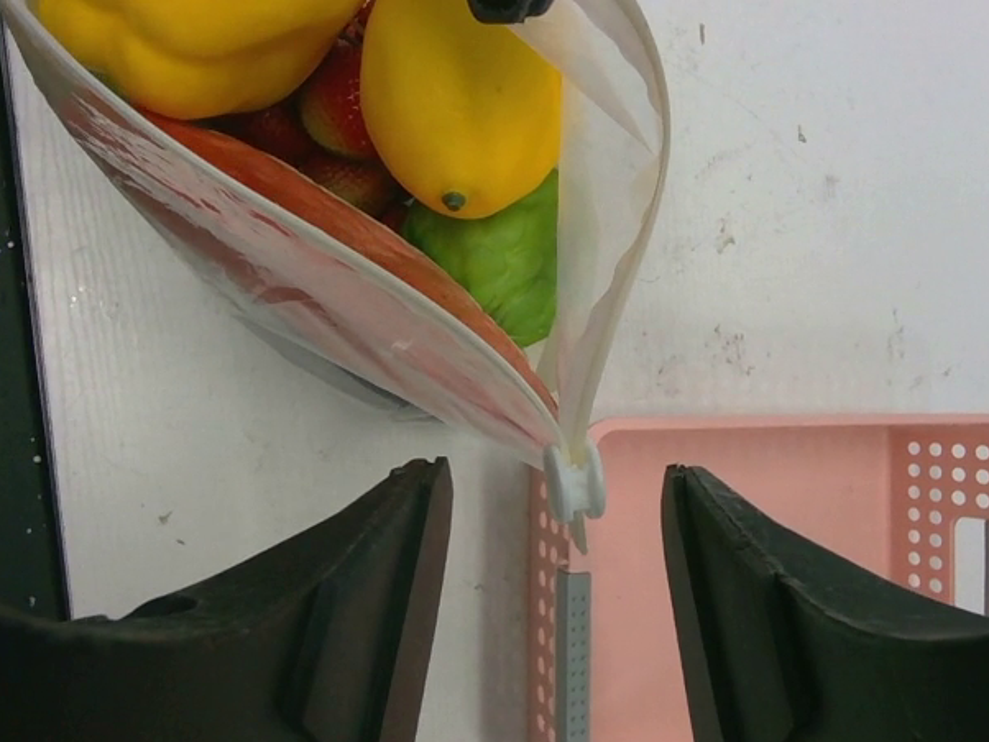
I need to know whether the lemon is less than 9.4 inches from the hand's fingertips.
1: No 2: Yes
2
